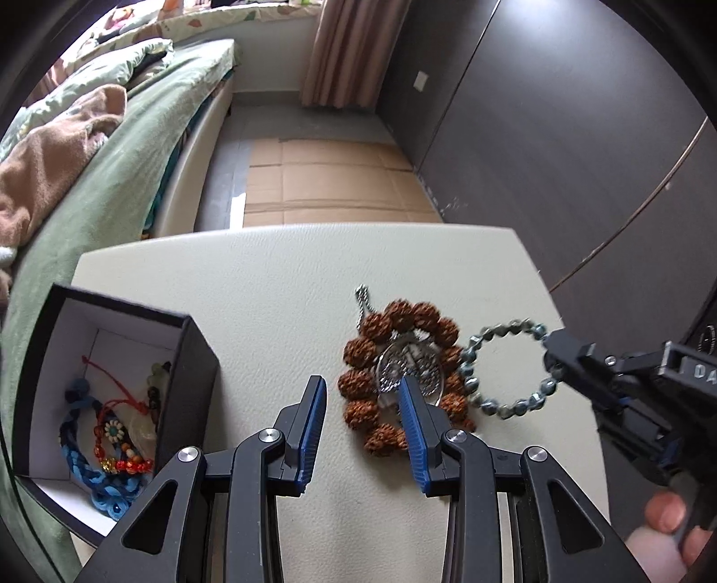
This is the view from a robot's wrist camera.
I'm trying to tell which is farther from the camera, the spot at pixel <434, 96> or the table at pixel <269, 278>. That would be the spot at pixel <434, 96>.
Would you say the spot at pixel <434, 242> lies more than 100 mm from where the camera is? yes
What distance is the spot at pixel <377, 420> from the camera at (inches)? I'd say 5.5 in.
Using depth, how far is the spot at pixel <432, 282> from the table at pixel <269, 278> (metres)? Looks like 0.121 m.
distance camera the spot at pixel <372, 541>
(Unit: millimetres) I'd say 115 mm.
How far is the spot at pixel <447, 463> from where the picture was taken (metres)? 0.069 m, roughly.
